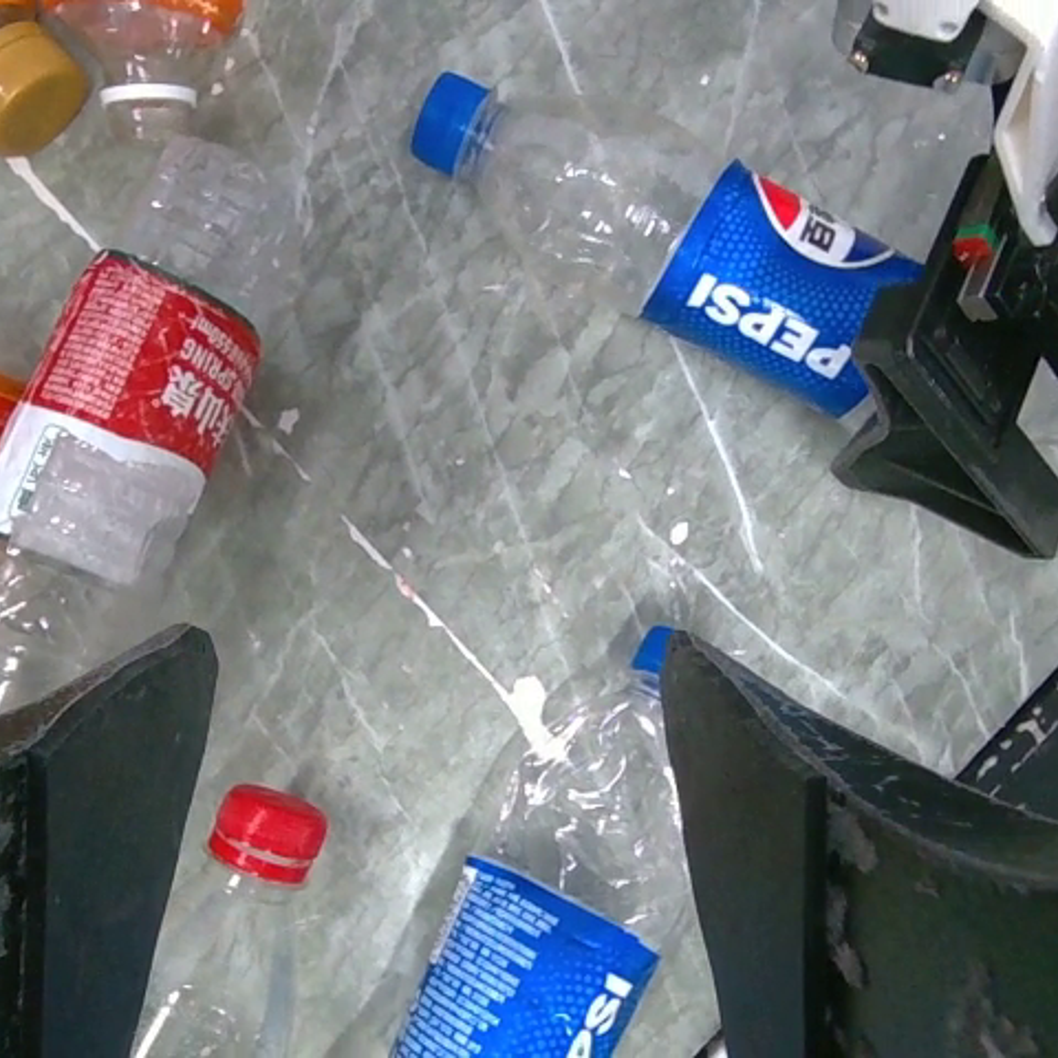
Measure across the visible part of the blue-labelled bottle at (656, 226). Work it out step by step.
Physical span ≈ 7.1 cm
Endpoints: (618, 309), (696, 141)
Span in pixels = √((696 − 618)² + (309 − 141)²) = 185 px
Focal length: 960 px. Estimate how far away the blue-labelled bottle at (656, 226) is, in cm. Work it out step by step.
Distance from the camera = focal length × physical span / span in pixels = 960 × 7.1 / 185 = 36.8 cm
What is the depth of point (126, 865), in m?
0.113
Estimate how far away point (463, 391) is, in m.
0.334
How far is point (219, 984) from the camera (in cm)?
30.7
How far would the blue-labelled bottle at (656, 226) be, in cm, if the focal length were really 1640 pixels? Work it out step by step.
Distance from the camera = focal length × physical span / span in pixels = 1640 × 7.1 / 185 = 62.9 cm
